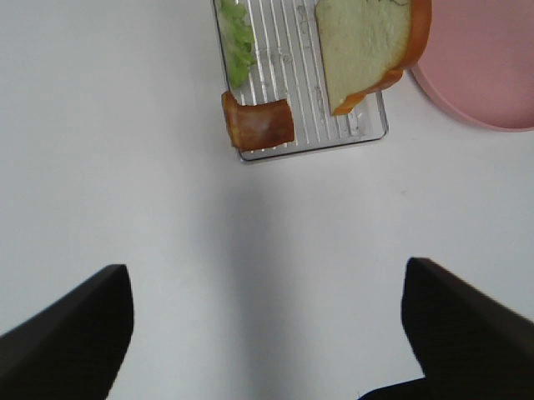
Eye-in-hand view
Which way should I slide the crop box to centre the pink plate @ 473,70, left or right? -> right
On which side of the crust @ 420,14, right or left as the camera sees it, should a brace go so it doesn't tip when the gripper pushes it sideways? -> right
